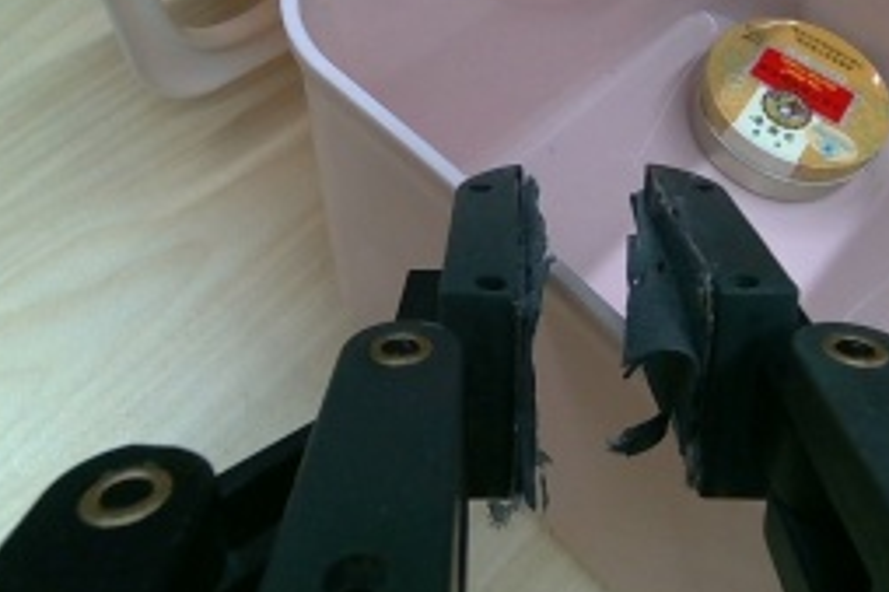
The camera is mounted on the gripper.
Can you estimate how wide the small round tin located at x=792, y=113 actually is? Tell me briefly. I'd estimate 6.8 cm.
